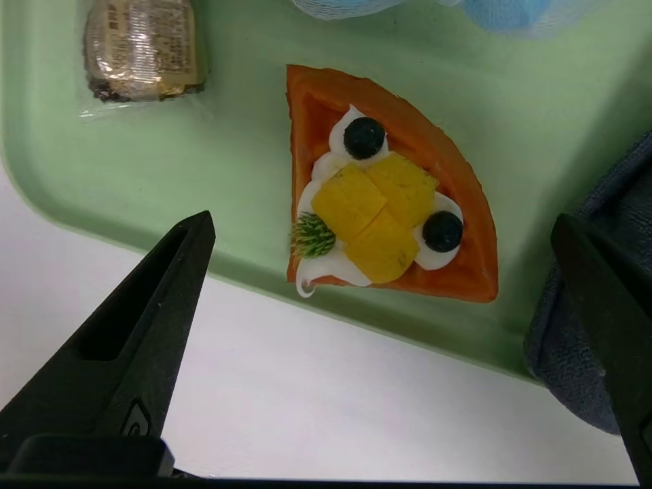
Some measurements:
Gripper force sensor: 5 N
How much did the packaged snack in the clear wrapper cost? Can't tell from the photo.
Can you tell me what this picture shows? A wedge-shaped waffle topped with white cream, yellow cubes and dark berries sits on a green tray between two black gripper fingers, with a wrapped snack and some cloth-like items nearby.
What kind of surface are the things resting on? They're on a light green tray, which sits on a white surface.
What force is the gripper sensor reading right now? The gripper force sensor reads 5 N.
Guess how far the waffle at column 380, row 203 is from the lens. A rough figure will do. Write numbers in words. thirteen centimetres
